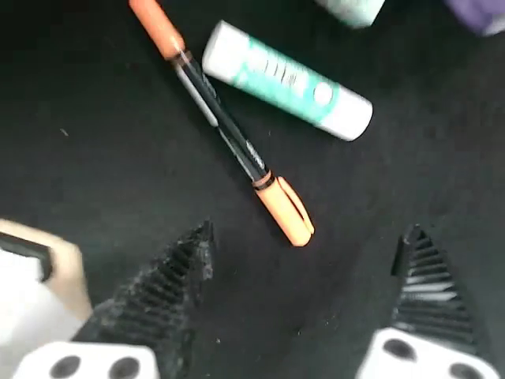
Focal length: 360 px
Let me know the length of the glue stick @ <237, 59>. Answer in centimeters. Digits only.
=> 9.0
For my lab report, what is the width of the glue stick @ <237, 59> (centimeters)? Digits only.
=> 2.2
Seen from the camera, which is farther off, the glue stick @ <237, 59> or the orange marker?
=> orange marker
